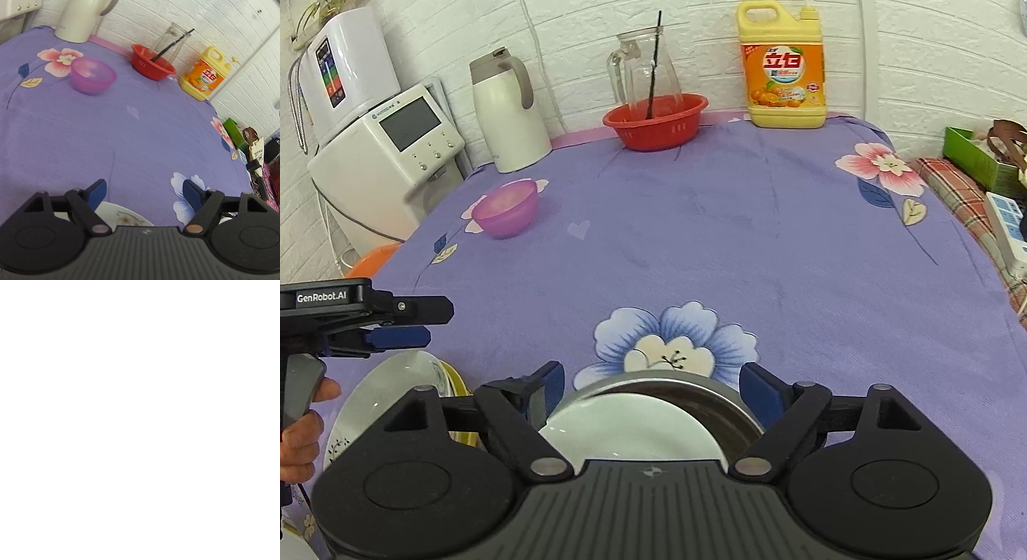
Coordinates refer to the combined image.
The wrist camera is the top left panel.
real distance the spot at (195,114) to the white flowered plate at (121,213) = 45.7cm.
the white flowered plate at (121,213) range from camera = 15.8cm.
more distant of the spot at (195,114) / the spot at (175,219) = The spot at (195,114).
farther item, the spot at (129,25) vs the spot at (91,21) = The spot at (129,25).
